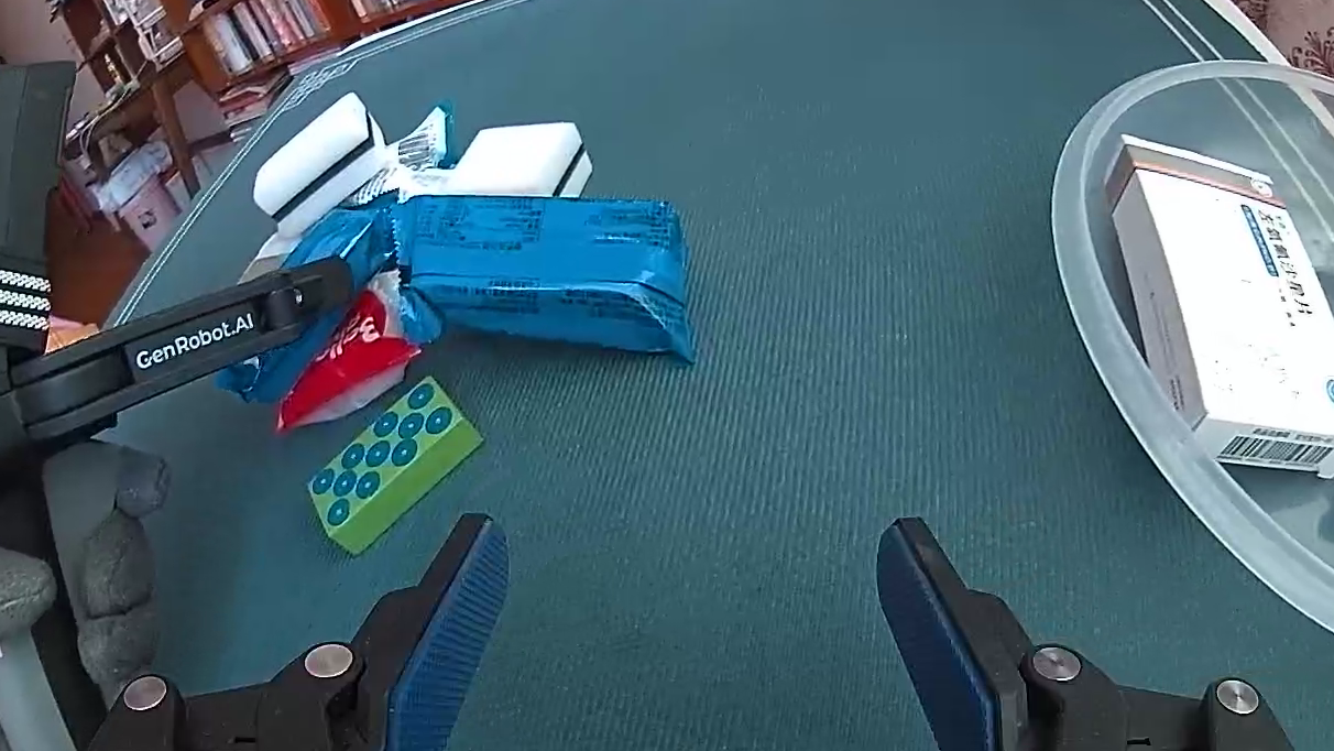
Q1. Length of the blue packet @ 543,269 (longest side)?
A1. approximately 8.9 cm

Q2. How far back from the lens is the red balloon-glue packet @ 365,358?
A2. approximately 22.2 cm

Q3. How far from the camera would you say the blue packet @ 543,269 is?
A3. approximately 20.1 cm

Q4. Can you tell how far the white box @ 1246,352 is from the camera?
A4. approximately 12.2 cm

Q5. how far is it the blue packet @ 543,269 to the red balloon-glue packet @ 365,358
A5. approximately 7.9 cm

